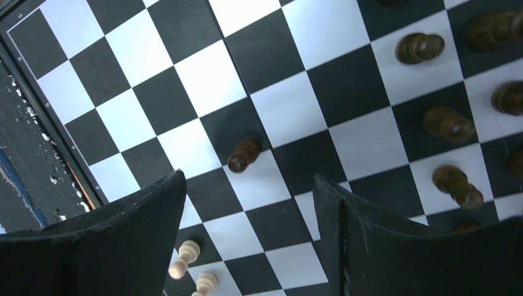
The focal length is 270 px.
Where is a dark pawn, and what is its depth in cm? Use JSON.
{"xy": [420, 46], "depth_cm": 11.1}
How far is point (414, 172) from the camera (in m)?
0.152
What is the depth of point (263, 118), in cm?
16.1
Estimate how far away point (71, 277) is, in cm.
6.1
